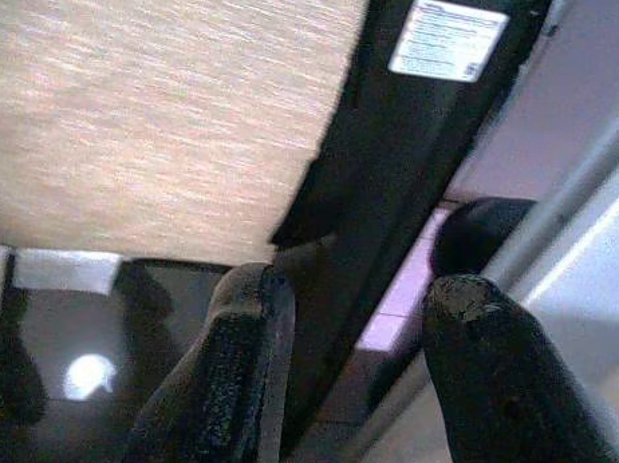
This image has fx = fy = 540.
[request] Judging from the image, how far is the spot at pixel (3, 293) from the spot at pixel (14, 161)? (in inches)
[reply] 5.4 in.
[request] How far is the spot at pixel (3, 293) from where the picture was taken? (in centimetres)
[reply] 40.9 cm.
